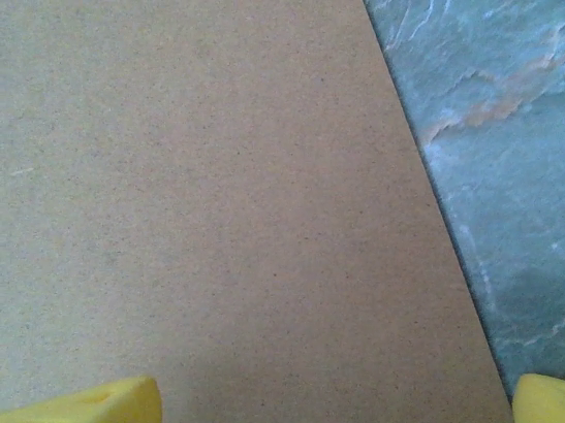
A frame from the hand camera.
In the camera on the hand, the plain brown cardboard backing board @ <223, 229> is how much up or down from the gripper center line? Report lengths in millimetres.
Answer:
up 26 millimetres
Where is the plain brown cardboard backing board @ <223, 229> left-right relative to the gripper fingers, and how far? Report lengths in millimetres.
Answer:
left 32 millimetres
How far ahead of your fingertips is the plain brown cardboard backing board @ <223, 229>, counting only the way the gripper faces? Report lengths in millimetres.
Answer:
36 millimetres
